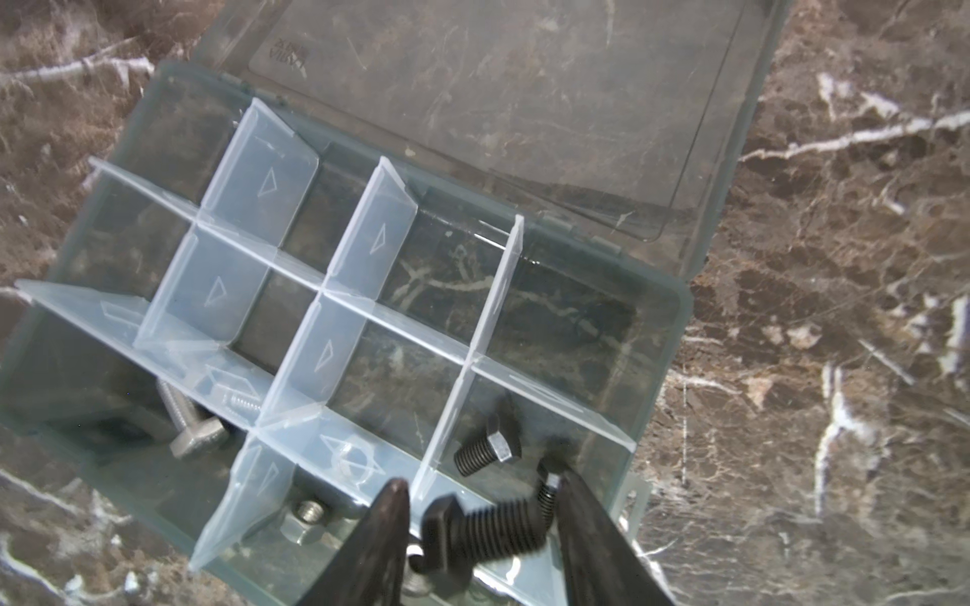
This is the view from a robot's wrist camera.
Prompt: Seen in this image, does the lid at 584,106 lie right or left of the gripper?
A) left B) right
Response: B

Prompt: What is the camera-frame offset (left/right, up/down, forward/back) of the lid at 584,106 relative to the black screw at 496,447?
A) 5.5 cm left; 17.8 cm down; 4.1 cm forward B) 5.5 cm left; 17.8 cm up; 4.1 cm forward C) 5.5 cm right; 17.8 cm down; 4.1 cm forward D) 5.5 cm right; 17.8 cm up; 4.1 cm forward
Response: D

